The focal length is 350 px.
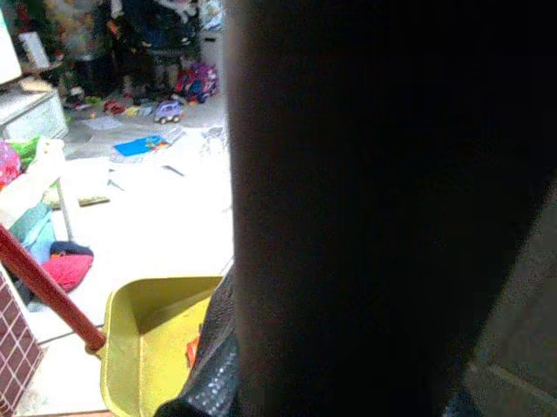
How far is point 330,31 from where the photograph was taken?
0.231 feet

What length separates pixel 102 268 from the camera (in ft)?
4.005

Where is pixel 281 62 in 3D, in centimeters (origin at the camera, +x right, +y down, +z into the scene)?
(0.1, -3.1, 7.6)

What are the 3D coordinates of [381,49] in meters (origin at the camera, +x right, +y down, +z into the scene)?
(0.021, -0.031, 0.070)

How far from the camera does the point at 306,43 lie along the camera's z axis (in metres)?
0.072

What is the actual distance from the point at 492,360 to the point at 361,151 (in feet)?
2.912

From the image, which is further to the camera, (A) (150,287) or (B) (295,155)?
(A) (150,287)

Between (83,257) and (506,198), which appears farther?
(83,257)

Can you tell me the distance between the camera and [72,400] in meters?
0.847

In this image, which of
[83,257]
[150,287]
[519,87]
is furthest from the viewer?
[83,257]

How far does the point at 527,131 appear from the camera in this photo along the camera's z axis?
0.225 ft

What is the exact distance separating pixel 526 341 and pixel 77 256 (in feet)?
4.170

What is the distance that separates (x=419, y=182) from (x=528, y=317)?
2.558 ft

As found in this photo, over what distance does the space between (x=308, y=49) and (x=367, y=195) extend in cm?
3.3

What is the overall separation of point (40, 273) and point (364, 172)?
43.8 cm

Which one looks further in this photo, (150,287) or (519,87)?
(150,287)

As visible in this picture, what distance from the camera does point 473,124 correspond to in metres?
0.070

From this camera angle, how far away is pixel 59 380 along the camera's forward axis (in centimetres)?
88.6

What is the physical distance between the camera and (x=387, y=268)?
7.8 cm

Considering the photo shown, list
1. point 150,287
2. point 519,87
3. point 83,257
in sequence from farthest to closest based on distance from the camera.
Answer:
point 83,257 > point 150,287 > point 519,87

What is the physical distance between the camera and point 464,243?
0.250 ft

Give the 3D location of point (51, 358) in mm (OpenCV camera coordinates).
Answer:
(-596, 402, 935)

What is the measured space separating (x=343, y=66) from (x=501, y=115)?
0.033 m
